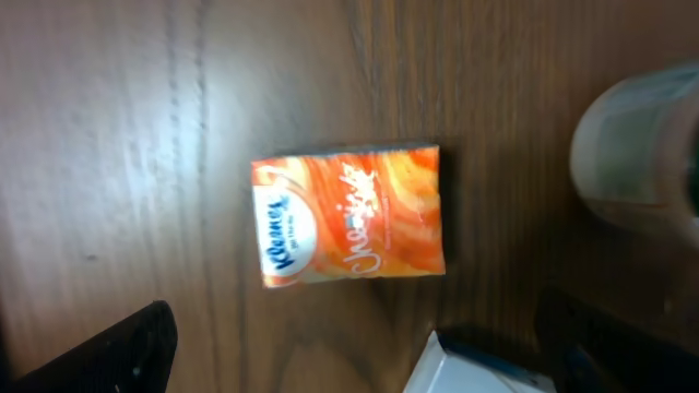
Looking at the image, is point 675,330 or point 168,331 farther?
point 675,330

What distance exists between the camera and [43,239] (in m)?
0.172

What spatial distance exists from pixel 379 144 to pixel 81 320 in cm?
17.4

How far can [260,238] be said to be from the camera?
0.450ft

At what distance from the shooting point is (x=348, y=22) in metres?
0.149

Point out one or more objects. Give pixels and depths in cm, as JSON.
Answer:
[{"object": "orange tissue pack", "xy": [350, 214], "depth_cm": 13.2}, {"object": "table", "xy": [98, 130], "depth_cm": 16.2}, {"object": "green-lidded jar", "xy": [644, 153], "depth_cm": 11.0}]

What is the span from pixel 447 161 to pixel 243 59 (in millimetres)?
100

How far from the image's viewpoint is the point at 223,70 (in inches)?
6.10

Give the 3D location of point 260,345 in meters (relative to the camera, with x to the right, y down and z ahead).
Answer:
(-0.043, 0.075, 0.176)

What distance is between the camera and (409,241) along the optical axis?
13.3 cm

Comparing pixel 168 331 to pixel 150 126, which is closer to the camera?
pixel 168 331

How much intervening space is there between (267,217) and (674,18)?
0.183 metres

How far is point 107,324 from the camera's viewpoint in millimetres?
178

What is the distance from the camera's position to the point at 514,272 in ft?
0.538

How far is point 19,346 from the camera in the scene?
0.597 ft

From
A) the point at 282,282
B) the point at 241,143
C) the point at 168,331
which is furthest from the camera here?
the point at 241,143

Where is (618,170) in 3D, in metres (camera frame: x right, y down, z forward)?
(0.094, -0.008, 0.121)

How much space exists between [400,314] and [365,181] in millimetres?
76
